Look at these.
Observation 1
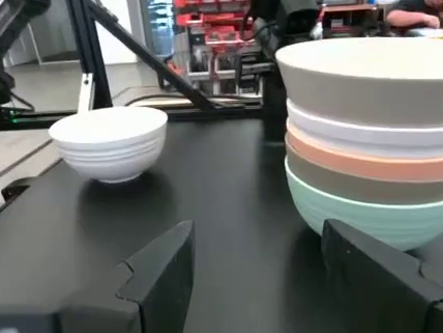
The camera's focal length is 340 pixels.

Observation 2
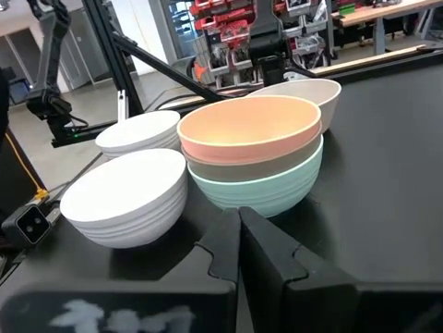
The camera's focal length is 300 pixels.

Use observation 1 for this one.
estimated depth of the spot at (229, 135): 58.5 cm
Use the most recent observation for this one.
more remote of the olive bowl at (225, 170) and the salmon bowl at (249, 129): the salmon bowl
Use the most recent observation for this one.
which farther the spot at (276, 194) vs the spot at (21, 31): the spot at (21, 31)
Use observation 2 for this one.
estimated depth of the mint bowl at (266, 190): 26.9 cm
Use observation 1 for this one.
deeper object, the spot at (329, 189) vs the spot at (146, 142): the spot at (146, 142)
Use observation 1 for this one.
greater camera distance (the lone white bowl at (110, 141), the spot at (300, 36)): the spot at (300, 36)
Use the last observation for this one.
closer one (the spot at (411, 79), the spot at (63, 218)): the spot at (63, 218)
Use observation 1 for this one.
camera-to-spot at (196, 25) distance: 206.2 cm
